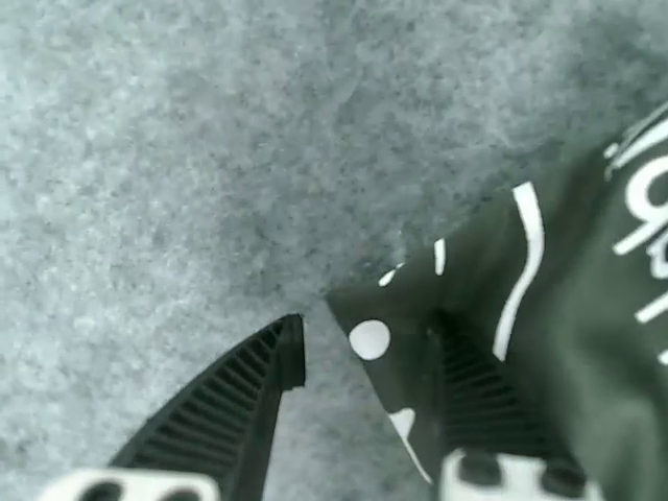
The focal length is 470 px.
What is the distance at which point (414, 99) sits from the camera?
0.12 meters

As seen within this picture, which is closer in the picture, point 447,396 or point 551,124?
point 447,396

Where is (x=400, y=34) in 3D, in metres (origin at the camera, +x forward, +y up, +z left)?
(0.122, 0.056, -0.017)

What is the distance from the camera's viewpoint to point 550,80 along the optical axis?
4.78 inches

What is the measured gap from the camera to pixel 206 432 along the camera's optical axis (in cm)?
8.9

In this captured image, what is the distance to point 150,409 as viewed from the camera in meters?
0.14

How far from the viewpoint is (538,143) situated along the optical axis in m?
0.12

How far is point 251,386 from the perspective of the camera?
10.2cm

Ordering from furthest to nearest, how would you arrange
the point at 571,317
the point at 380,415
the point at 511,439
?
the point at 380,415 → the point at 571,317 → the point at 511,439

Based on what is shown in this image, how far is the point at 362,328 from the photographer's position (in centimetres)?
12.3

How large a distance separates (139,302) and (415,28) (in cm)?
10.7

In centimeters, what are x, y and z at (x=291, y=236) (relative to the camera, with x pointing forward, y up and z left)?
(13.1, 0.4, 1.1)

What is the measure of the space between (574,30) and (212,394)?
12.3cm

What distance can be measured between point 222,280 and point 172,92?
53 millimetres

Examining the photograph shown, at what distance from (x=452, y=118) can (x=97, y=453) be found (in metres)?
0.14

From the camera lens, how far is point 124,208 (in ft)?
0.44

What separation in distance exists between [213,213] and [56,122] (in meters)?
0.05

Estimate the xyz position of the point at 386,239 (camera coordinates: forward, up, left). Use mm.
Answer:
(130, 3, -15)

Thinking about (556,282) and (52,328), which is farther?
(52,328)

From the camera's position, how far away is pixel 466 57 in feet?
0.40

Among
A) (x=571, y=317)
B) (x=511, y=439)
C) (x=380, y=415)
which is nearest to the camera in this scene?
(x=511, y=439)

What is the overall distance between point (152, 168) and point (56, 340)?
0.06 metres
